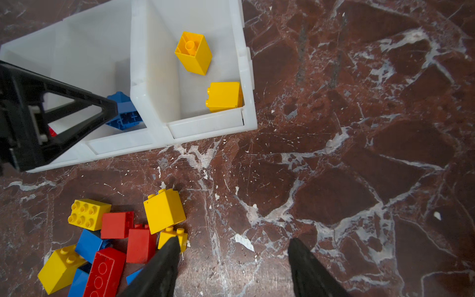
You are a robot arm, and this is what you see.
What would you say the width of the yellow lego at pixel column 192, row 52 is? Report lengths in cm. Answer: Approximately 4.8 centimeters.
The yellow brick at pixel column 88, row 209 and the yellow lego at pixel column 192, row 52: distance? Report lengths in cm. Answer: My estimate is 25.4 centimeters.
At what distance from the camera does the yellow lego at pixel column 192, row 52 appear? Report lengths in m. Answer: 0.225 meters or so.
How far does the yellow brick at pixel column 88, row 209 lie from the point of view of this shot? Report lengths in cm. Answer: It's 24.0 centimeters away.
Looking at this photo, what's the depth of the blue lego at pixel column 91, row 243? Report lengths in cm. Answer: 23.3 centimeters from the camera.
